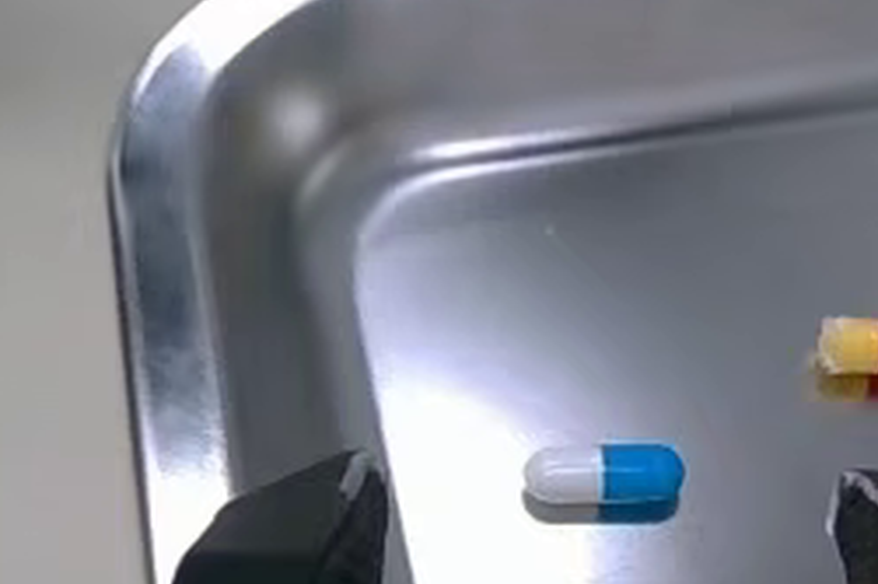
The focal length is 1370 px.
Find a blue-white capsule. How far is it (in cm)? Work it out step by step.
Pixel: (613, 473)
Edge pixels: (526, 475), (683, 475)
Size in the image = 683 - 526 = 157 px
Physical size ~ 2.1 cm
Distance from the camera = focal length * physical size / size in the image = 1370 * 2.1 / 157 = 18.3 cm
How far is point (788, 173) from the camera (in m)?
0.221
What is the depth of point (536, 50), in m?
0.212
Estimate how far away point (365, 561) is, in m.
0.097
